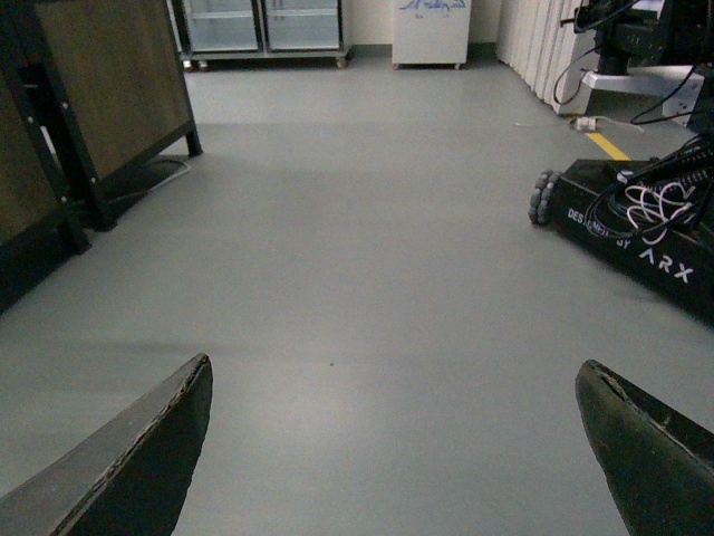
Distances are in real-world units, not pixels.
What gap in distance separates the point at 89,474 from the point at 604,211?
44.90 inches

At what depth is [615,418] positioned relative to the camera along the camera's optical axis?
8.6 centimetres

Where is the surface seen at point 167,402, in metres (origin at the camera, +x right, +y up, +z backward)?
(-0.034, -0.023, -0.080)

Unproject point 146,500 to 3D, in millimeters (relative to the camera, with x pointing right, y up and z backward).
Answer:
(-35, -38, -74)

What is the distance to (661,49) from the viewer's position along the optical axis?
3.061 ft

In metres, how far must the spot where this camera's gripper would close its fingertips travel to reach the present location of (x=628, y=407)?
0.047

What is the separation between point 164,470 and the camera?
7.9cm

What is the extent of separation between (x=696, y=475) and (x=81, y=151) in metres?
1.428

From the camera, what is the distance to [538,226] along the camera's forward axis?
50.36 inches

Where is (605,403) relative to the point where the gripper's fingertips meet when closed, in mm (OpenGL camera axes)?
(42, -4, 12)

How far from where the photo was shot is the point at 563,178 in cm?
112.8

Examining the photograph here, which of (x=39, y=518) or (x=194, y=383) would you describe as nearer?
(x=39, y=518)

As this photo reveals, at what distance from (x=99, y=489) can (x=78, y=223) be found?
1372 mm

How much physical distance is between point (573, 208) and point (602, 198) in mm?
100

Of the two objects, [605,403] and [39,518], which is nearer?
[39,518]

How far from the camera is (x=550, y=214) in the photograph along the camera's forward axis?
1.195m

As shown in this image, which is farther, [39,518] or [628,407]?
[628,407]

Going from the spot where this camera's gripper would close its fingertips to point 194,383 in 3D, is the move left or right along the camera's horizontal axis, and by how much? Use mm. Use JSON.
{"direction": "left", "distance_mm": 40}

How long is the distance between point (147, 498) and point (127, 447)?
1.2 cm

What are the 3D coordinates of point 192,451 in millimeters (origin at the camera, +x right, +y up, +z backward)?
(-33, -36, -89)

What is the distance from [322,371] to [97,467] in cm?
78.3

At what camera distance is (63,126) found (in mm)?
1139

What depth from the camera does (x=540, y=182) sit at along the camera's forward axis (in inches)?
47.59

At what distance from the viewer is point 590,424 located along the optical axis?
0.094 m
